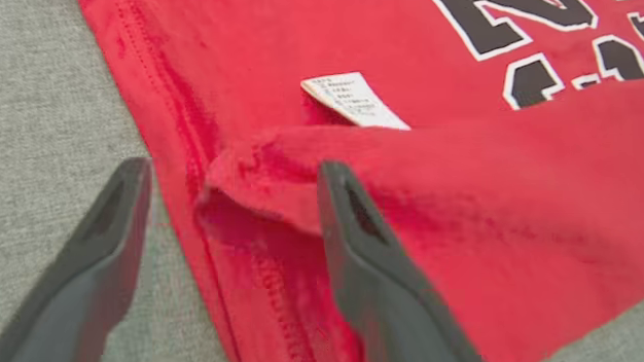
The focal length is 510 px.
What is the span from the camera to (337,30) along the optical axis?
0.632 ft

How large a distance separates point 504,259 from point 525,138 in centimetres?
4.7

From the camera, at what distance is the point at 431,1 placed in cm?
21.5

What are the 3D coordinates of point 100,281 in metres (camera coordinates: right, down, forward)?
(-0.034, 0.016, 0.073)

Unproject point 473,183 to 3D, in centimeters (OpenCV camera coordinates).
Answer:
(4.4, 0.0, 16.1)

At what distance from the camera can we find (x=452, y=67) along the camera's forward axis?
0.203 meters

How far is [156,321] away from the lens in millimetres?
128

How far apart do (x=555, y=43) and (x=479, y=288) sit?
0.120 metres

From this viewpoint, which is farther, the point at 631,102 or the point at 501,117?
the point at 631,102

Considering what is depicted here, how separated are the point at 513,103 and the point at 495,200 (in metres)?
0.057

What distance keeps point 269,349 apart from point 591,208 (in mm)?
117

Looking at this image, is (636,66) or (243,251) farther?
(636,66)

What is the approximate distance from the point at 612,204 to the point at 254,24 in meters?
0.137

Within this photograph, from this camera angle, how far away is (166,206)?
5.51 inches

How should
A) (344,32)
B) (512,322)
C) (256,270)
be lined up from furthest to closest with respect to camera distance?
1. (344,32)
2. (512,322)
3. (256,270)

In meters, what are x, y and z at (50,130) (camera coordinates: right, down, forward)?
(-0.080, -0.015, 0.136)

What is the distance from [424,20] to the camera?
20.9 centimetres

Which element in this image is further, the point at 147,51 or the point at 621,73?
the point at 621,73

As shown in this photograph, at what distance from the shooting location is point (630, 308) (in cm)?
19.0

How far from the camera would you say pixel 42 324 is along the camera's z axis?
0.064m

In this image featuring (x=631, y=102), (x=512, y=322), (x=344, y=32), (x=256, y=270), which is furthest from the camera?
(x=631, y=102)

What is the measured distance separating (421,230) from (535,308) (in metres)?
0.042

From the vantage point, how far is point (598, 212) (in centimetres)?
18.4
